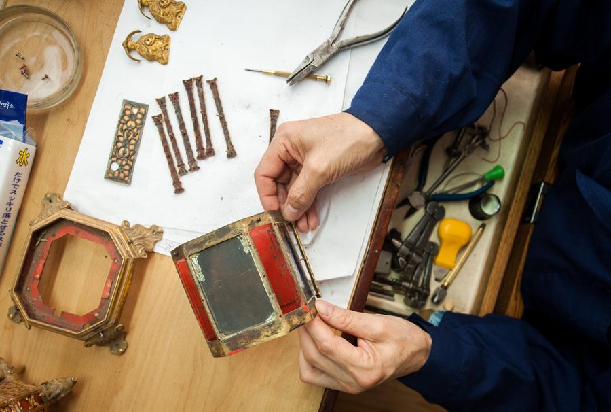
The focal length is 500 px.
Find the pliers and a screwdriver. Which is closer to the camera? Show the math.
Pliers: at (442, 196), depth ≈ 59.9 cm
Screwdriver: at (288, 74), depth ≈ 46.8 cm
Depths: 46.8 < 59.9
Closer: screwdriver
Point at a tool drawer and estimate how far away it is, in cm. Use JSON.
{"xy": [471, 206], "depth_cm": 61.3}
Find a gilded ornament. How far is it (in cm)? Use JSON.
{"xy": [149, 47], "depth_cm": 47.8}
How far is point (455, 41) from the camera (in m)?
0.412
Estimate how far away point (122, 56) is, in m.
0.485
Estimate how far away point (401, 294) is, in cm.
61.4
